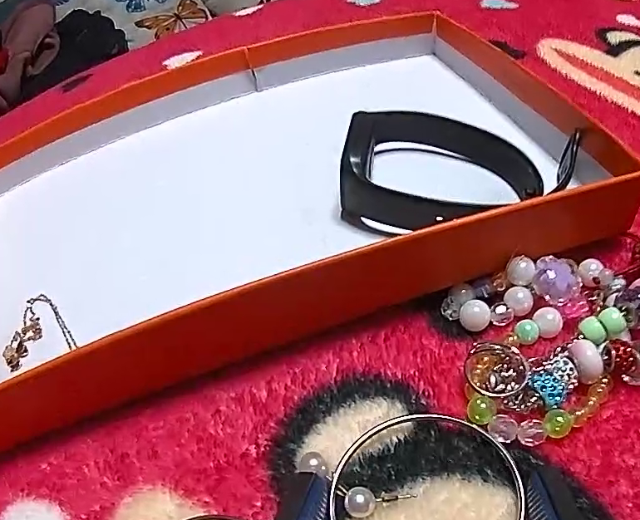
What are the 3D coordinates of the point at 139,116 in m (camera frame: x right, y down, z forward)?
(-0.108, -0.085, 0.279)

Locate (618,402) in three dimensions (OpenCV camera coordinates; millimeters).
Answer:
(85, 40, 125)

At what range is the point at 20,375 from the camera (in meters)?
0.130

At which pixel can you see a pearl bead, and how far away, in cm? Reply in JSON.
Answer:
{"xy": [360, 502], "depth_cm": 11.6}

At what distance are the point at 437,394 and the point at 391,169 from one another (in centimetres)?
11.0

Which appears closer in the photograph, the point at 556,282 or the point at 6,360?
the point at 556,282

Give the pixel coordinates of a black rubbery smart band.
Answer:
(428, 179)

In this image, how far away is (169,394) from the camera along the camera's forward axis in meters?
0.154

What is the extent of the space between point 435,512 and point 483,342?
0.177 feet

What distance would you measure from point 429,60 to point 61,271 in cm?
23.4

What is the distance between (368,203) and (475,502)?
0.108m

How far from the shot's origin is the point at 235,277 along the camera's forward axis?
184 millimetres

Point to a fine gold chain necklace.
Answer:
[33, 333]

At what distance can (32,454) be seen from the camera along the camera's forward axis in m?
0.147

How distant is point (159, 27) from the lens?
4.633 ft

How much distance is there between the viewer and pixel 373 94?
0.268 m

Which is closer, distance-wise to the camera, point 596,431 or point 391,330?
point 596,431

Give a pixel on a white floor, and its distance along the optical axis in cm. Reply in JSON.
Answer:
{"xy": [227, 212], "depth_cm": 21.1}

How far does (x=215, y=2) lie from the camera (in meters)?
1.526

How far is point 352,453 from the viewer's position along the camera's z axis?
130 millimetres

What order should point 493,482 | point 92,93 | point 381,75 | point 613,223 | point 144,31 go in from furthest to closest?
point 144,31
point 92,93
point 381,75
point 613,223
point 493,482
